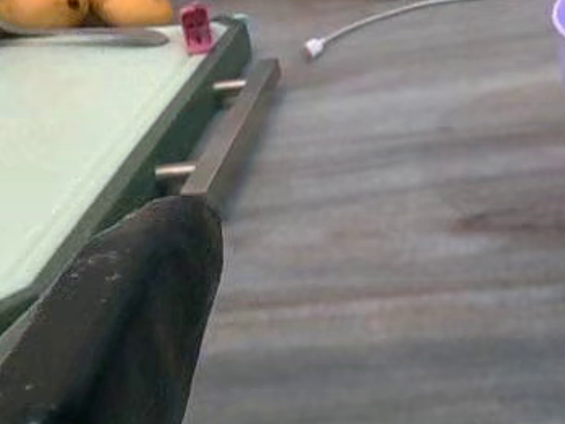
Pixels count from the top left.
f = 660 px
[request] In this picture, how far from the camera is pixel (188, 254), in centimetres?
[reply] It's roughly 9 cm from the lens.
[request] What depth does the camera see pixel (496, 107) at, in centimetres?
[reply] It's roughly 32 cm from the lens.
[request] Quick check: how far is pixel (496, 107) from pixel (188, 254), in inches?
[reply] 10 in
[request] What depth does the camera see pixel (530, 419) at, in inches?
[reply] The camera is 7 in from pixel (530, 419).
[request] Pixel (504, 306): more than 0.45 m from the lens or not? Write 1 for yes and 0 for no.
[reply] 0
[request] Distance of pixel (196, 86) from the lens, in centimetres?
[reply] Its depth is about 35 cm.
